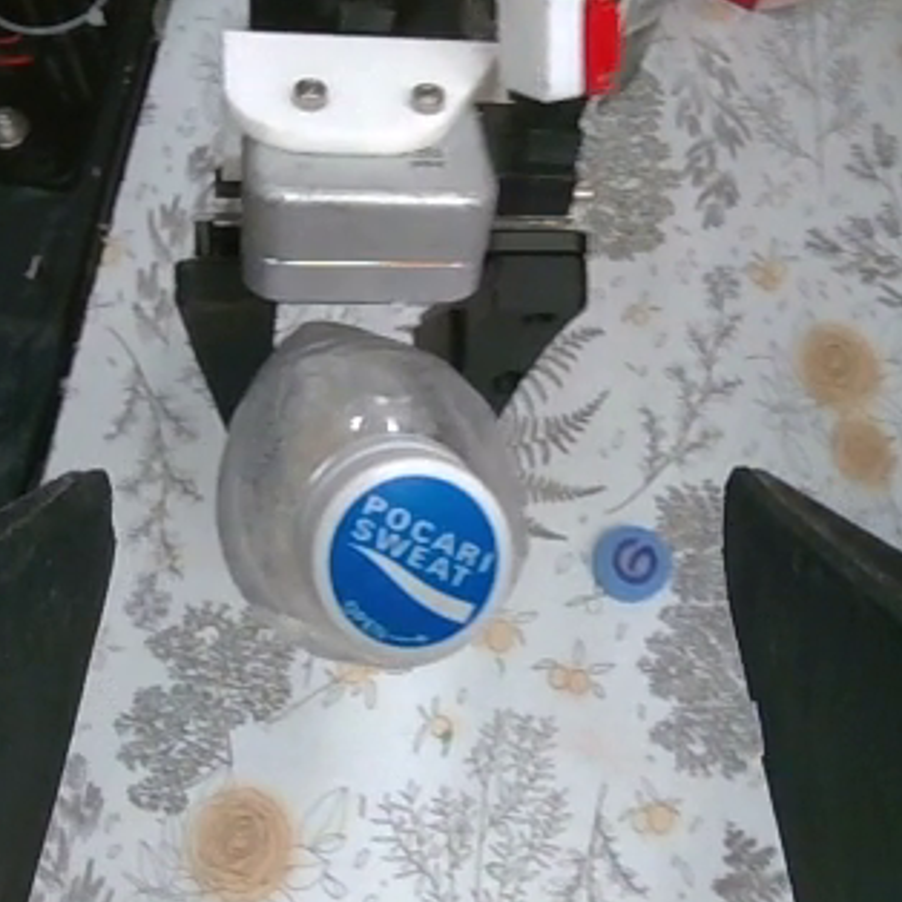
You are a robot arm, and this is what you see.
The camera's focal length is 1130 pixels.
If the wrist camera were rolled a half turn about its viewing axis before the shot, which side of the bottle near [372, 515] would the blue cap near [633, 558] appear on, left or right?

left

Which way should the blue cap near [633, 558] slide to reach the farther side edge of the photo, left or right?

left

